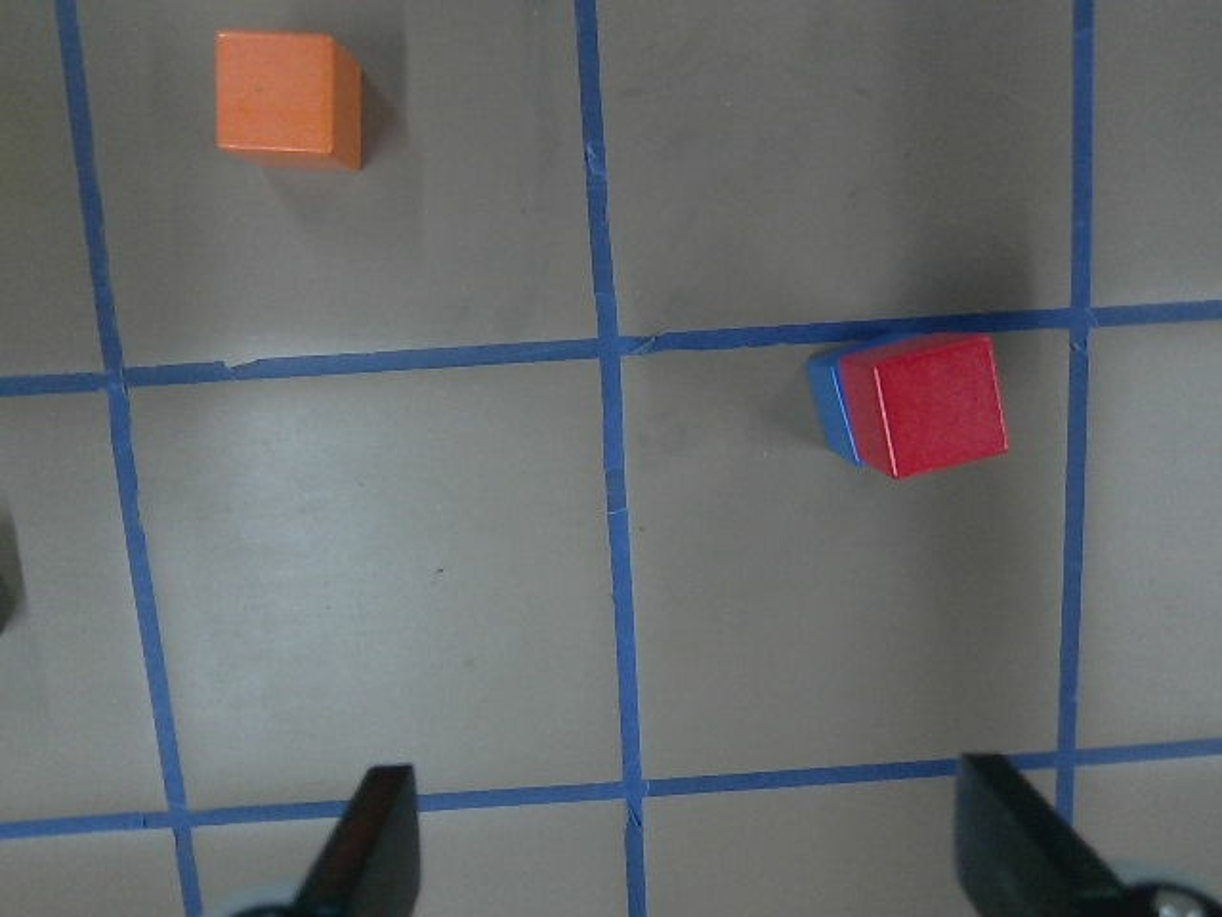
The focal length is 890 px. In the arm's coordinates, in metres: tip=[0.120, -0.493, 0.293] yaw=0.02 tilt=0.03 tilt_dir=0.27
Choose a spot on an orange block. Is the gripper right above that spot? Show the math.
Orange block: pixel (287, 85)
Where the gripper would land: (626, 519)
Offset right in the image ≈ -0.139 m
Offset up in the image ≈ 0.198 m
Image right, in the arm's axes = (cos(yaw), sin(yaw)) = (cos(0.02), sin(0.02)) = (1.000, 0.020)
Image up, in the arm's axes = (-sin(yaw), cos(yaw)) = (-0.020, 1.000)
Move = offset right * image right + offset up * image up = -0.139 * (1.000, 0.020) + 0.198 * (-0.020, 1.000) = (-0.143, 0.195) m
Goal = tip + move = (0.120, -0.493) + (-0.143, 0.195) = (-0.023, -0.298) m
Distance to move = sqrt((-0.143)^2 + 0.195^2) = 0.242 m
Lined up (within 0.02 m)? 0.242 >= 0.02, so no
